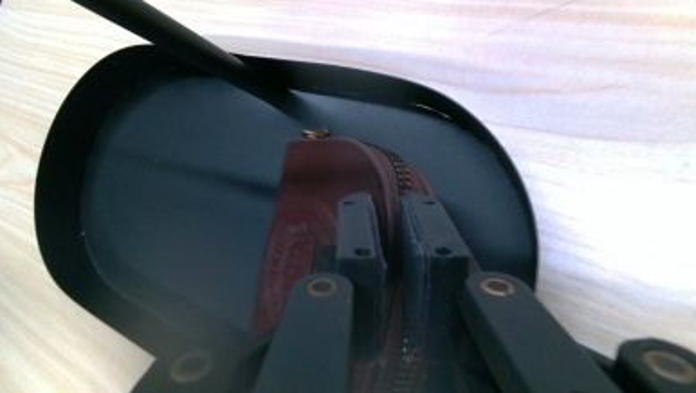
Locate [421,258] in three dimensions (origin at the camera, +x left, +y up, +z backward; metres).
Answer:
(-0.015, -0.013, -0.079)

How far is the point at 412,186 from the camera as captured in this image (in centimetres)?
13.6

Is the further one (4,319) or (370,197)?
(4,319)

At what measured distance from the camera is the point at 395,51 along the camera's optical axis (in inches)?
7.52

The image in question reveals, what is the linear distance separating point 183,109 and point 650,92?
237 mm

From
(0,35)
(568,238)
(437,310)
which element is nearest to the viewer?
(437,310)

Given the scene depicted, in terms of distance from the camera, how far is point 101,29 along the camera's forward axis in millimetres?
300

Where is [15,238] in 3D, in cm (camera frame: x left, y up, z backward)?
(25.8, -3.3, -30.3)

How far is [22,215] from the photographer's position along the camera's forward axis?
0.997ft

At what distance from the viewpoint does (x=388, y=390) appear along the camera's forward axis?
0.362 ft

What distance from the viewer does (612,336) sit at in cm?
13.7

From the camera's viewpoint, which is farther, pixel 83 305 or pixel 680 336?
pixel 83 305

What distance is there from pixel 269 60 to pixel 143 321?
0.531 ft

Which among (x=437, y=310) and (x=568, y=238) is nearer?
(x=437, y=310)

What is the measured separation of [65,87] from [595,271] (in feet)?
1.216

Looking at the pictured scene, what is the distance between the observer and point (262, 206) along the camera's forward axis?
8.13 inches

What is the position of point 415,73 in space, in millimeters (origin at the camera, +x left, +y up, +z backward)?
(-32, 58, -185)

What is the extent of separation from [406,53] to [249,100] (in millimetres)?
91

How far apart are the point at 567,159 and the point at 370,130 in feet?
0.275

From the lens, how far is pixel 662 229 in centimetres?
13.6

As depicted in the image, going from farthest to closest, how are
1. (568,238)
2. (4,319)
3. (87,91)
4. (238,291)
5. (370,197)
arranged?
(4,319) > (87,91) > (238,291) > (568,238) > (370,197)

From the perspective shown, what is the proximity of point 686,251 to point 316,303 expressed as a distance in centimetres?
13.8

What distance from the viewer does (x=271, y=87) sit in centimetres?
19.7
